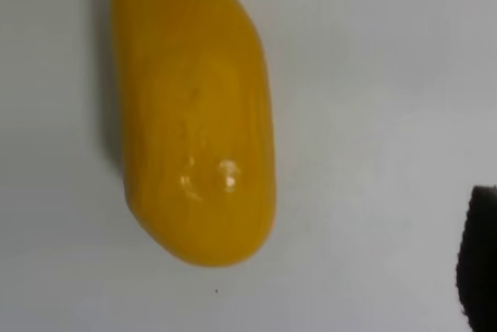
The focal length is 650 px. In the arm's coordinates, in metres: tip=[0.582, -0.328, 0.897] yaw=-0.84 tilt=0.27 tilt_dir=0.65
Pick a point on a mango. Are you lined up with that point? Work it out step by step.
Mango: at (199, 163)
Where the gripper would land: (212, 121)
Error right in the image: about -0.006 m
Error up in the image: about -0.015 m
Image right, in the arm's axes = (cos(yaw), sin(yaw)) = (cos(-0.84), sin(-0.84)) = (0.667, -0.745)
Image up, in the arm's axes = (-sin(yaw), cos(yaw)) = (0.745, 0.667)
Move = error right * image right + error up * image up = -0.006 * (0.667, -0.745) + (-0.015) * (0.745, 0.667) = (-0.015, -0.006) m
New position = tip + move = (0.582, -0.328) + (-0.015, -0.006) = (0.567, -0.334) m
Length of the move = sqrt((-0.015)^2 + (-0.006)^2) = 0.016 m
Lined up (within 0.02 m)? 0.016 < 0.02, so yes
